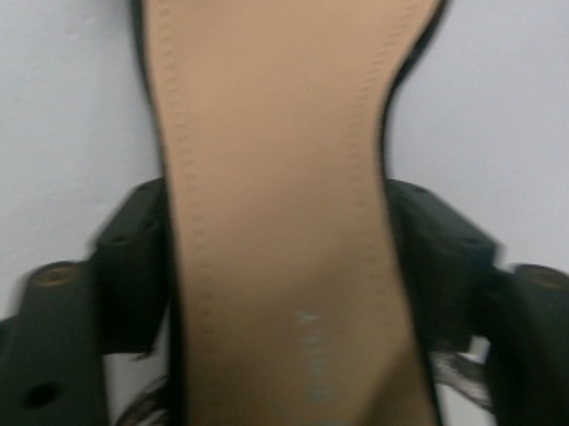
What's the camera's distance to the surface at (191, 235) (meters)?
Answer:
Maybe 0.076 m.
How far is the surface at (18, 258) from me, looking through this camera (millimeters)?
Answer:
It's 98 mm away.
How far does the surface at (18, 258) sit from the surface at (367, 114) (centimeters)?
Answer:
9.7 cm or so.
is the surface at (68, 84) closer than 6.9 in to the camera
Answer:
Yes
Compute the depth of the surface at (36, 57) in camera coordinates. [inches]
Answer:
Looks like 3.8 in.
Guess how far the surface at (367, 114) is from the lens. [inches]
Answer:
Depth: 3.5 in.
